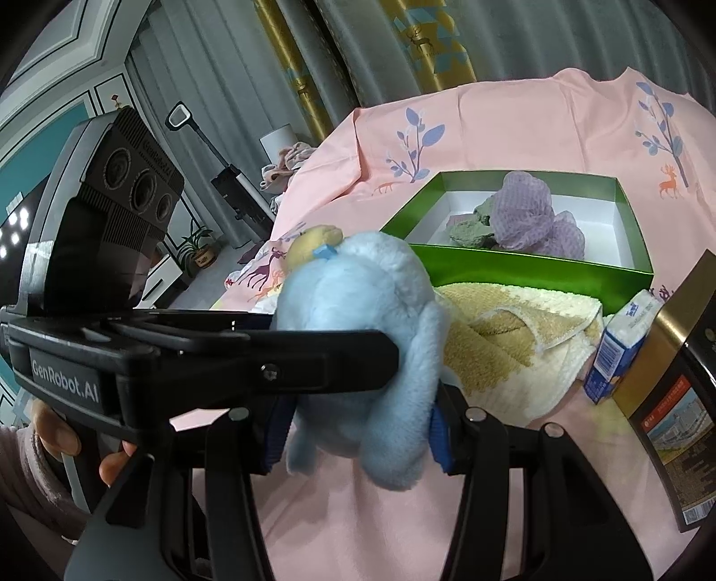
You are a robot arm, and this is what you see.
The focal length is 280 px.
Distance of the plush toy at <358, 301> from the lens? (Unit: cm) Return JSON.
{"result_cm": 8}
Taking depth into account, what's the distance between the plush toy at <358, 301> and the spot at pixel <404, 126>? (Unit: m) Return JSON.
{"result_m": 0.62}
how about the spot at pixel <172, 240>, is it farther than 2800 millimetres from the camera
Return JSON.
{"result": false}
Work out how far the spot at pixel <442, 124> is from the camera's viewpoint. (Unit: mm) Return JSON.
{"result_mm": 497}
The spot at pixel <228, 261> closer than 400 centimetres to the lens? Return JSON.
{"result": true}
